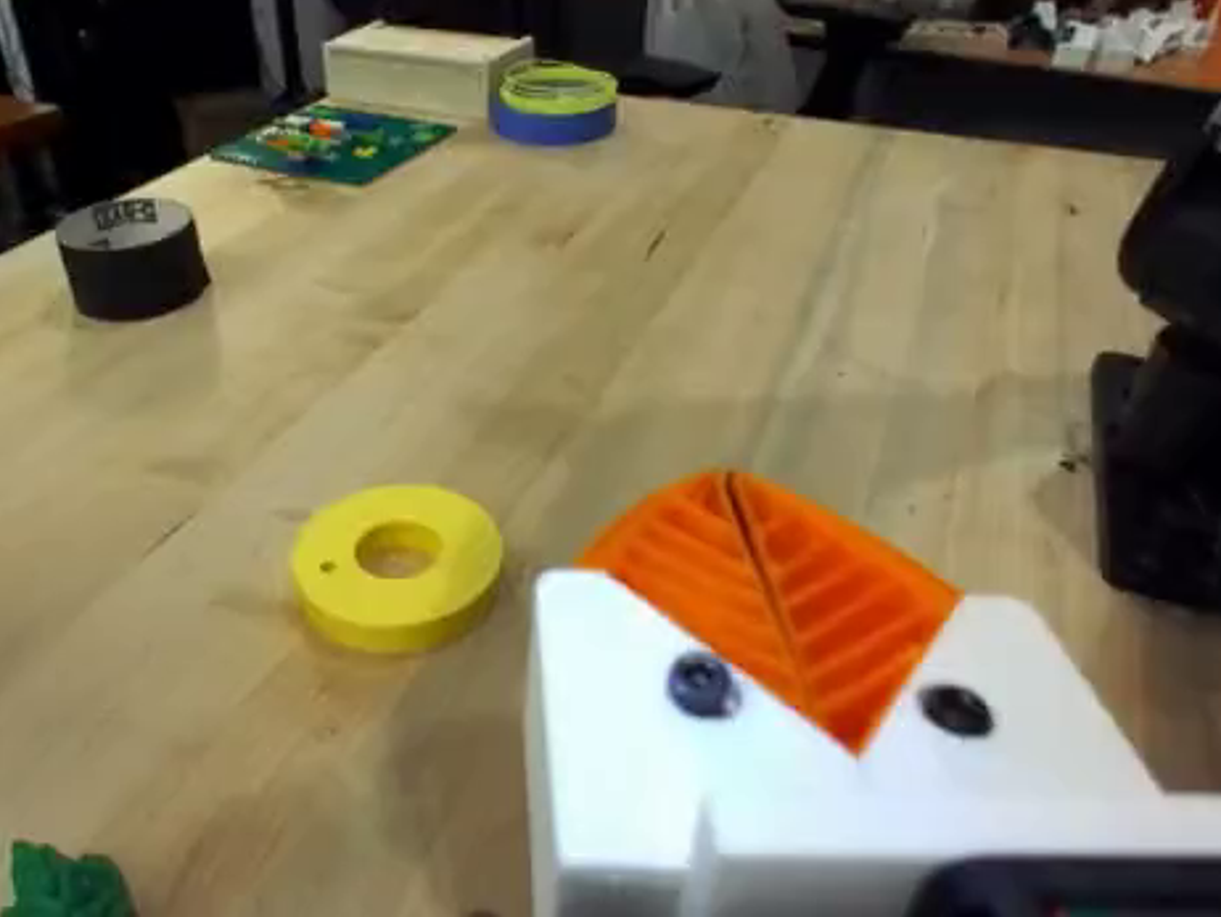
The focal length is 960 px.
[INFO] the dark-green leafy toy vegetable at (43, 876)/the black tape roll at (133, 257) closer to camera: the dark-green leafy toy vegetable
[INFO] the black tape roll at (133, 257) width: 3 in
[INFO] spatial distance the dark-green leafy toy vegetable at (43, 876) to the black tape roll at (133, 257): 16 in
